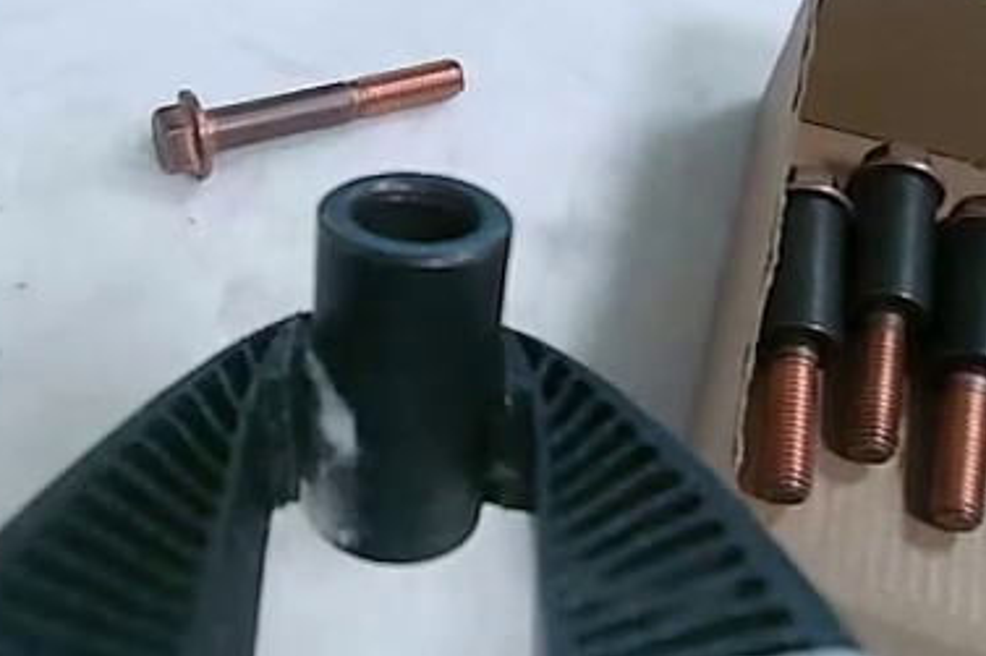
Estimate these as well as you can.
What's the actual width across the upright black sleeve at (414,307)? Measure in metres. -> 0.020 m
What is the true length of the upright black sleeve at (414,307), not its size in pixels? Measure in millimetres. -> 42 mm
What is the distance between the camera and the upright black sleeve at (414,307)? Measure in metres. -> 0.116 m
